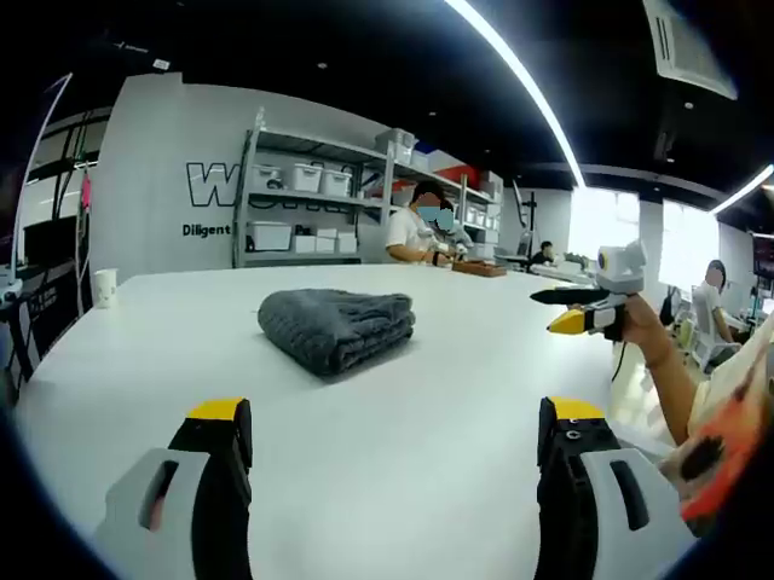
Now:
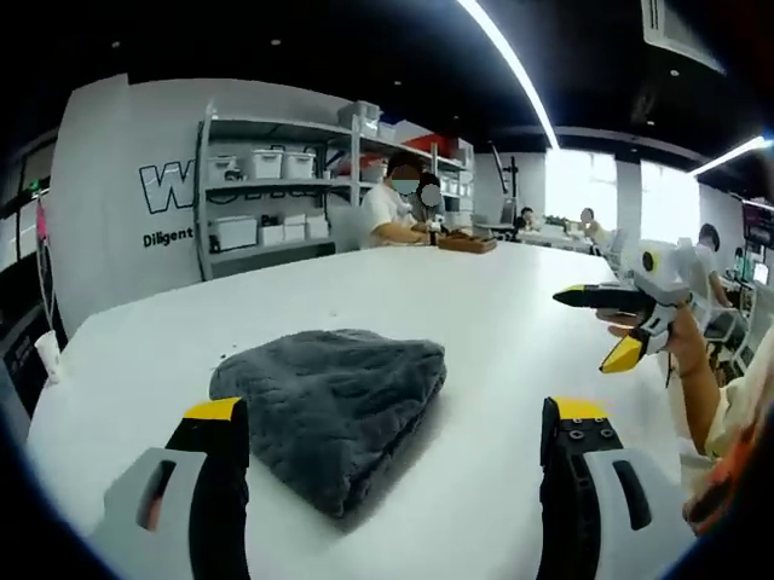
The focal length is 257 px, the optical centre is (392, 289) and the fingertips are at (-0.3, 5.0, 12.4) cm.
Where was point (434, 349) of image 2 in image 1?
[404, 296]
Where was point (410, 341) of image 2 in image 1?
[393, 294]
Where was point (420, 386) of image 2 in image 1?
[391, 314]
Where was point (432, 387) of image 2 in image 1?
[400, 318]
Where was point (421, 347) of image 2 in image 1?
[396, 295]
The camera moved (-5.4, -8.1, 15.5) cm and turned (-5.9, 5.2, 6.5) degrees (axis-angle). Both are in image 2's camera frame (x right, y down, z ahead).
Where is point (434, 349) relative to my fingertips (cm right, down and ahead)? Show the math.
Match in image 1: (404, 296)
Lens distortion: small
Without the rotation = (404, 296) rotated by (5.9, -5.2, -6.5) degrees = (380, 269)
Disparity in y = 269 - 349 = -80 px
Pixels from centre = 269 - 289 = -20 px
Depth = (focal length * move down - pixels from centre * move ahead) / disparity = (257 * (-8.1) - (-20) * 15.5) / (-80) = (-2081.7 - (-310)) / (-80) = -1771.7 / (-80) = 22.1 cm
Right of the camera ~ 3.7 cm
Down from the camera ~ 5.3 cm
From the fingertips = (right, down, depth) - fingertips = (3.7, 5.3, 22.1) - (-0.3, 5.0, 12.4) = (4.0, 0.3, 9.7) cm
Between the fingers? no
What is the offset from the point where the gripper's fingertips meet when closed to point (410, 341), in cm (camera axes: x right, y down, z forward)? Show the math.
Match in image 1: (393, 294)
Lens distortion: small
Without the rotation = (393, 294) rotated by (5.9, -5.2, -6.5) degrees = (369, 269)
Disparity in y = 269 - 341 = -72 px
Pixels from centre = 269 - 289 = -20 px
Depth = (focal length * move down - pixels from centre * move ahead) / disparity = (257 * (-8.1) - (-20) * 15.5) / (-72) = (-2081.7 - (-310)) / (-72) = -1771.7 / (-72) = 24.6 cm
Right of the camera = (x - centre x) * depth / focal length = (410 - 392) * 24.6 / 257 = 1.7 cm
Down from the camera = (y - centre y) * depth / focal length = (341 - 289) * 24.6 / 257 = 5.0 cm
From the fingertips = (right, down, depth) - fingertips = (1.7, 5.0, 24.6) - (-0.3, 5.0, 12.4) = (2.0, 0.0, 12.2) cm
Between the fingers? no
